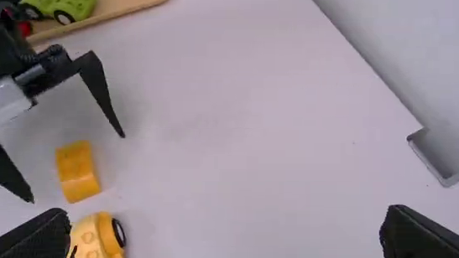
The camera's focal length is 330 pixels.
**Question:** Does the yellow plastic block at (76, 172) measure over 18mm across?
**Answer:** Yes

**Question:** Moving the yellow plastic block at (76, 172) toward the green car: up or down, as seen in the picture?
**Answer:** Up

